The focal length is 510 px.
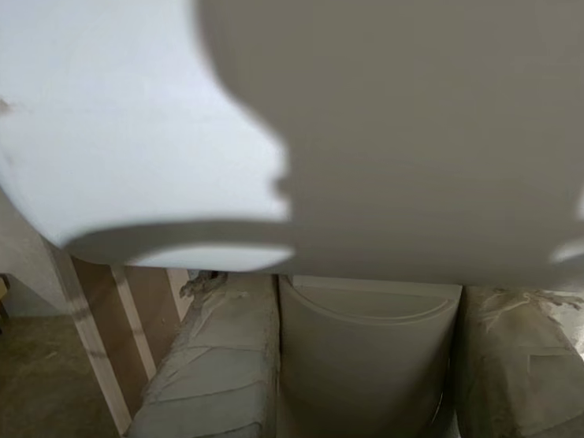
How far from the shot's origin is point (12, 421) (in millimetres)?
989

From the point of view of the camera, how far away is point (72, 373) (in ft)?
3.59

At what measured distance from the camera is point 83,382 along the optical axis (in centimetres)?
106.4

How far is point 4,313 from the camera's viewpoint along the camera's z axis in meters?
1.28

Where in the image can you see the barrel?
[124, 112]

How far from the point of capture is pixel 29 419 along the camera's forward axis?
3.253 ft

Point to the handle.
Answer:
(368, 348)

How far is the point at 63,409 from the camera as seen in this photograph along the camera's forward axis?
100.5cm
